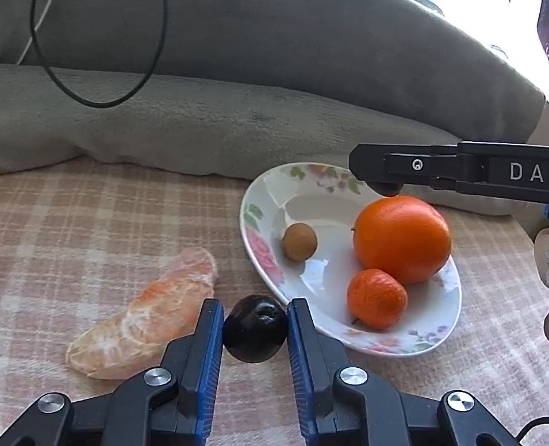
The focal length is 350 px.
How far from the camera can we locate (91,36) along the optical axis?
0.733ft

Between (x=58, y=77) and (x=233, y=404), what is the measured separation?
252 mm

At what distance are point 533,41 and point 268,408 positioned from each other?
1.817 m

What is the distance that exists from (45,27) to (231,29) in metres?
0.153

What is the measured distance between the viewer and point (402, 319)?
0.751ft

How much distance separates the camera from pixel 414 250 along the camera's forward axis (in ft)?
0.751

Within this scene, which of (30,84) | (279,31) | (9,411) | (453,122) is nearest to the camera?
(9,411)

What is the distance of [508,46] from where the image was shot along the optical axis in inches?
45.92

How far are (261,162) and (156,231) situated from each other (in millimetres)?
105

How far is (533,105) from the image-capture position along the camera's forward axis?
381 millimetres

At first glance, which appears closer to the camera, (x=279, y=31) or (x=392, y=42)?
(x=279, y=31)

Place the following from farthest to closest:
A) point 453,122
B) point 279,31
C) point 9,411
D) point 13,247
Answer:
point 453,122
point 279,31
point 13,247
point 9,411

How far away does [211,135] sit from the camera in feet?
0.857

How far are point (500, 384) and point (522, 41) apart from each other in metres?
1.624

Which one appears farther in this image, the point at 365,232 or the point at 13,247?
the point at 365,232

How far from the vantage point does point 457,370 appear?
0.228m

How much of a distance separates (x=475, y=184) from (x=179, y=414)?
0.114 m

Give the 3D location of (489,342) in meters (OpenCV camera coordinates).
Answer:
(0.192, 0.106, 0.259)

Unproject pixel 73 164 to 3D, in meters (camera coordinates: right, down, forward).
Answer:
(-0.163, -0.047, 0.251)

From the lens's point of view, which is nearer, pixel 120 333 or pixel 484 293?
pixel 120 333

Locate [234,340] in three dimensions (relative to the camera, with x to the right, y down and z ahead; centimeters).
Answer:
(-1.2, 3.7, 10.6)

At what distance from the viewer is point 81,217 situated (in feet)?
0.713

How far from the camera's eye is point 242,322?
4.16 inches
